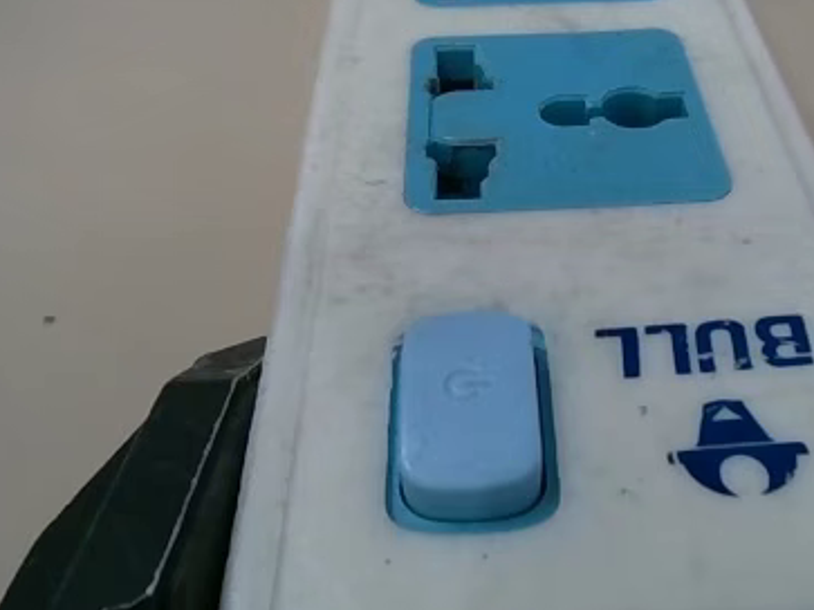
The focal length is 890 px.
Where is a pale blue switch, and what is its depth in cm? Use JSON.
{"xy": [467, 393], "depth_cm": 6.6}
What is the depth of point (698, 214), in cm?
8.3
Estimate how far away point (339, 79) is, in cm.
10.3
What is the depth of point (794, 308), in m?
0.075
